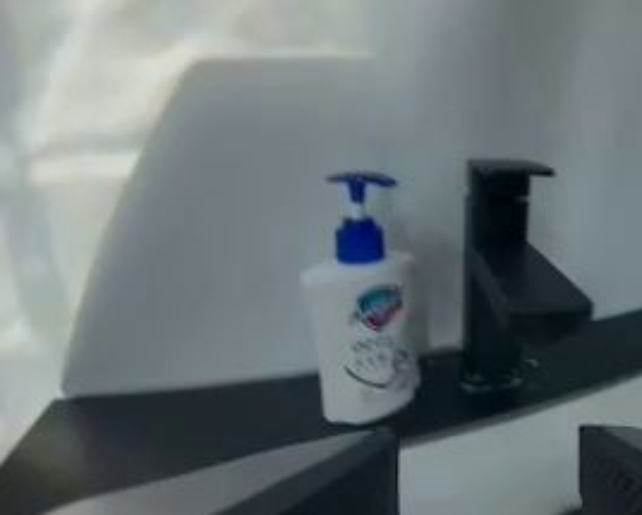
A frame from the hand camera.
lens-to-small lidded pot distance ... Not in view
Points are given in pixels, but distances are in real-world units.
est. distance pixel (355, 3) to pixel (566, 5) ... 192 millimetres
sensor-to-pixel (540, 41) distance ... 249 millimetres
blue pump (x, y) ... (360, 238)
